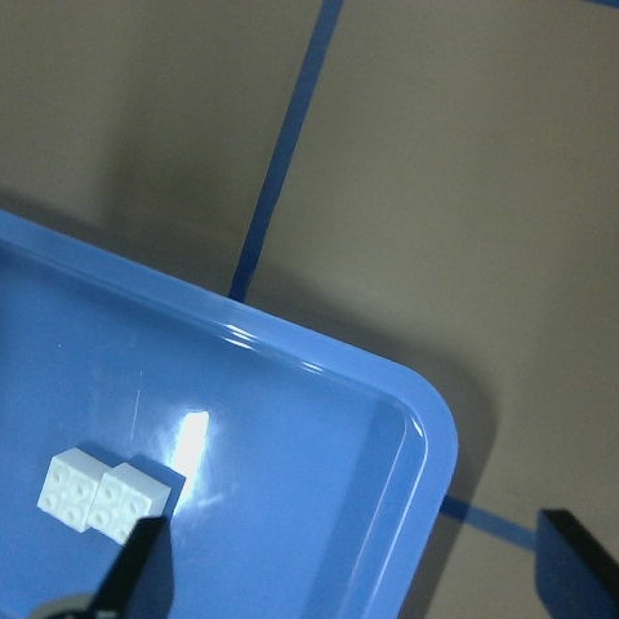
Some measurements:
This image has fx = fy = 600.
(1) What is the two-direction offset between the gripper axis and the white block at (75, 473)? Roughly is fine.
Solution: Left 14 centimeters, then down 4 centimeters
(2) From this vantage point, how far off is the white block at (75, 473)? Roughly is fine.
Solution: 32 centimeters
